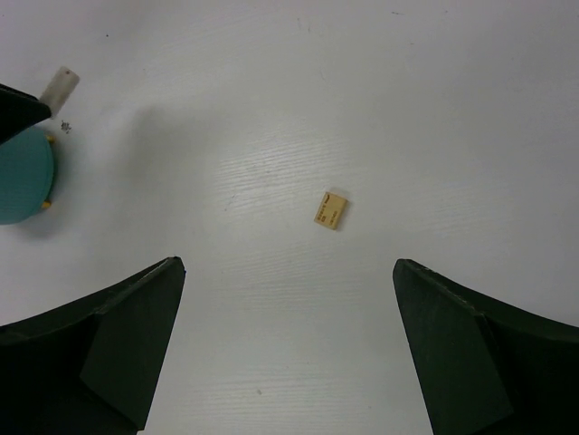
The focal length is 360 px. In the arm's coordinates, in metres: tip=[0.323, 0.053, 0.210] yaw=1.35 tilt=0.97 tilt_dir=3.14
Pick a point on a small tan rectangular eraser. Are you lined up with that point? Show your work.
Small tan rectangular eraser: at (328, 215)
Spot straight below the gripper: (354, 253)
Offset right in the image ≈ -0.023 m
Offset up in the image ≈ 0.037 m
Image right, in the arm's axes = (cos(yaw), sin(yaw)) = (cos(1.35), sin(1.35)) = (0.219, 0.976)
Image up, in the arm's axes = (-sin(yaw), cos(yaw)) = (-0.976, 0.219)
Move = offset right × image right + offset up × image up = -0.023 × (0.219, 0.976) + 0.037 × (-0.976, 0.219) = (-0.041, -0.014) m
Target = tip + move = (0.323, 0.053) + (-0.041, -0.014) = (0.282, 0.039) m
Length of the move = √((-0.041)² + (-0.014)²) = 0.043 m
Lined up (within 0.02 m)? 0.043 ≥ 0.02, so no
